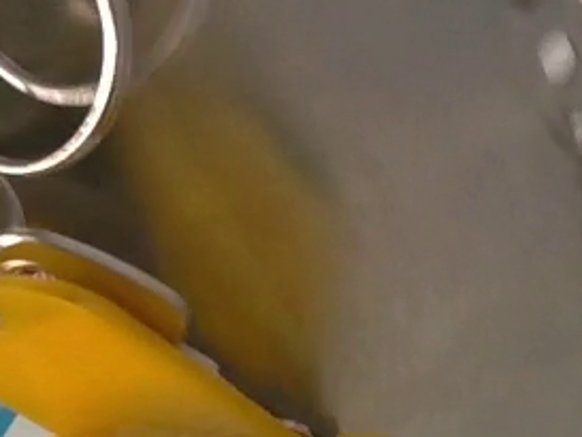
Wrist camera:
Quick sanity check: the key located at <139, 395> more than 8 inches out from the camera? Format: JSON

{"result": false}

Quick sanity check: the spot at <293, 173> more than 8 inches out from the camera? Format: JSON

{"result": false}

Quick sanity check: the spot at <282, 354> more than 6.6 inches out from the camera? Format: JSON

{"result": false}

